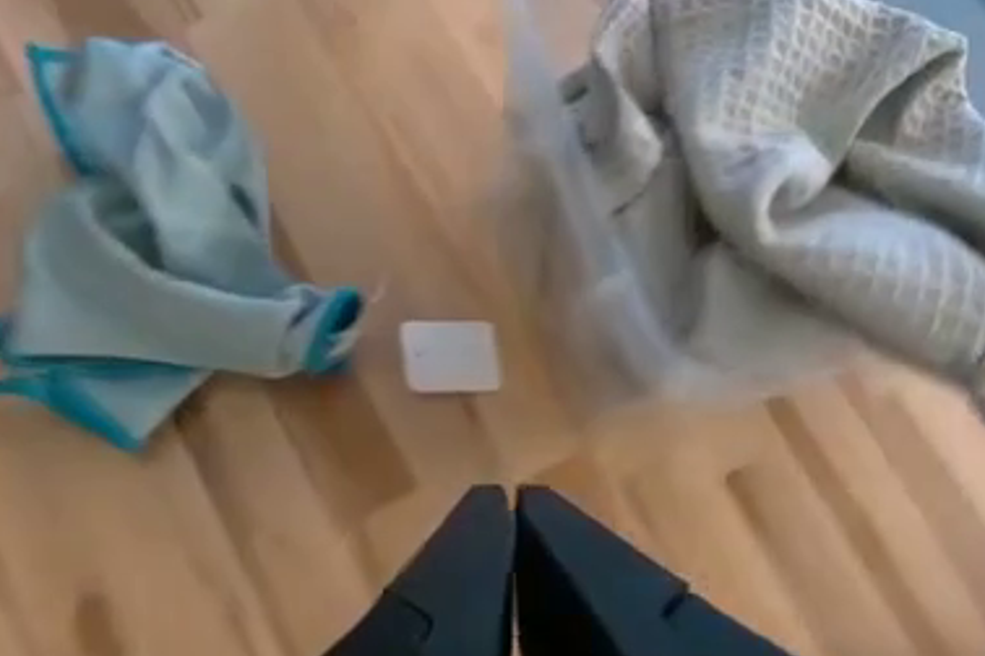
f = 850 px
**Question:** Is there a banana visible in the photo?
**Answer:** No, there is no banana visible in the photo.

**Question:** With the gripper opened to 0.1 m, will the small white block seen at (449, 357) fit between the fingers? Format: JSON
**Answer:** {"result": true}

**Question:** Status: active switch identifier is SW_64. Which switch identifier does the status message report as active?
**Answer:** The status message reports SW_64 as the active switch identifier.

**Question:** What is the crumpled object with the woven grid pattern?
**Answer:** A grey cloth.

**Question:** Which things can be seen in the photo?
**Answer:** The photo shows two crumpled cloths, a small white rectangular object, a translucent plastic-like item, and dark gripper fingers above a wooden surface.

